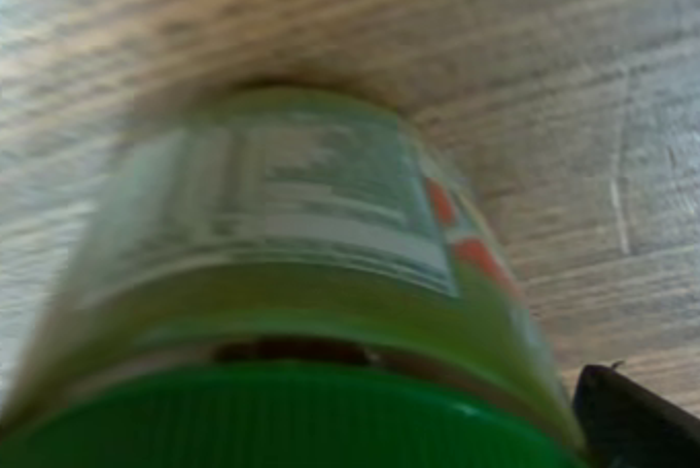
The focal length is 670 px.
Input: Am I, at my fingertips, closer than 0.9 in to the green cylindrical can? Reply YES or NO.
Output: NO.
